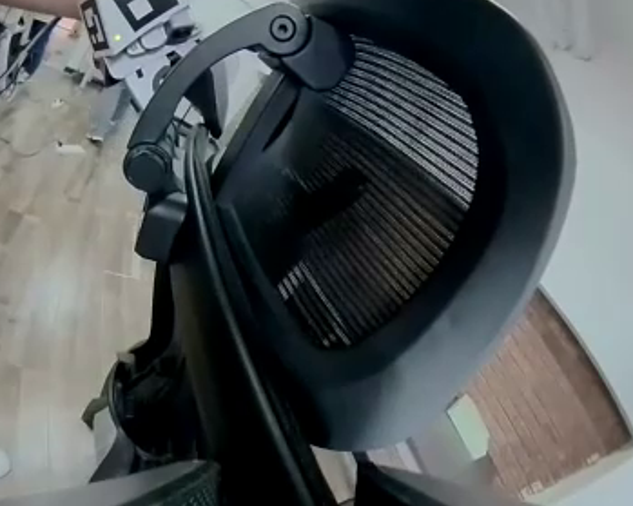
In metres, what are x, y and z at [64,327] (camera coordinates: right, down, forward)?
(-1.039, 0.236, 0.845)

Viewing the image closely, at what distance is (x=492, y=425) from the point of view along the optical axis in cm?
112.7

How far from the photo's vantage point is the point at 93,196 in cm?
155.5

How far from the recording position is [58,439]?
0.532 meters

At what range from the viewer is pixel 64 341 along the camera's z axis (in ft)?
2.633

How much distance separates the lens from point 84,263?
1.149 m

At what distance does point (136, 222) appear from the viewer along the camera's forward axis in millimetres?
1687

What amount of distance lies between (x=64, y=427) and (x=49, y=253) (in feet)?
2.872

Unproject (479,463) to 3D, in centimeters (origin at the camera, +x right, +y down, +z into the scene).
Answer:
(79.3, 90.7, 92.0)

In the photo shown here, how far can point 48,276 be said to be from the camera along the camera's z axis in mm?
943

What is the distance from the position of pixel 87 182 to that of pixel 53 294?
1076 mm

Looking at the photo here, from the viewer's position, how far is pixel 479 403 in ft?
3.979

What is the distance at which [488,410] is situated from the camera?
1171mm

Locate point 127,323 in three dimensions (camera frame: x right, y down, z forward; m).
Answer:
(-0.887, 0.287, 1.092)

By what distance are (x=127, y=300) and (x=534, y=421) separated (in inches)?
85.57
